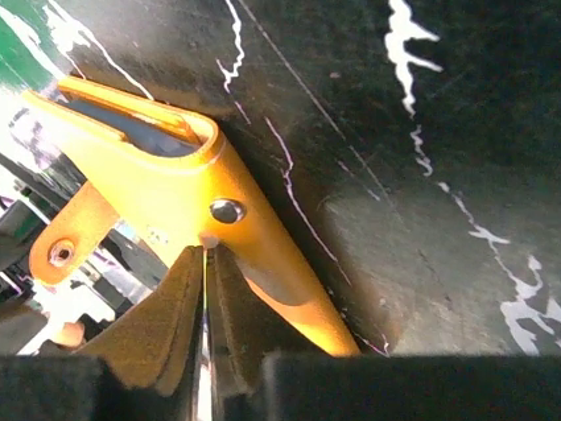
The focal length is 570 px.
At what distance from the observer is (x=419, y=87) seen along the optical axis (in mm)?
63

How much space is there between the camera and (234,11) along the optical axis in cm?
7.4

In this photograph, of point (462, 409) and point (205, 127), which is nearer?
point (462, 409)

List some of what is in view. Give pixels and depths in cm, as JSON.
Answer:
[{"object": "snap stud", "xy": [225, 211], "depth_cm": 11.6}]

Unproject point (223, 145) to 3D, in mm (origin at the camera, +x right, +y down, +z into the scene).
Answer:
(-11, -12, 106)

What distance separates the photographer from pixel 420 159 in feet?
0.244

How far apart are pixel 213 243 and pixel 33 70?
8.7 cm

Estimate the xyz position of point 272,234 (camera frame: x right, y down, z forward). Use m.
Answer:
(-0.002, 0.005, 0.123)

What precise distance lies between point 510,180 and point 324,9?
0.092 ft

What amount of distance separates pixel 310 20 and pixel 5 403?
0.167 ft

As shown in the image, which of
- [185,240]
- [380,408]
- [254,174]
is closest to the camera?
[380,408]

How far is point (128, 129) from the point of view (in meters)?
0.120

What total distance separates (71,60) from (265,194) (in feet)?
0.197

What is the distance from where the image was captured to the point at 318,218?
0.369ft

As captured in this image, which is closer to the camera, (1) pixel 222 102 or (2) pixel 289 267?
(1) pixel 222 102

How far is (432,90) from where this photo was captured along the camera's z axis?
63mm

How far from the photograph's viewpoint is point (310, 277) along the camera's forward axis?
0.457 ft

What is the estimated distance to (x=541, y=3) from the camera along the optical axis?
1.82 inches
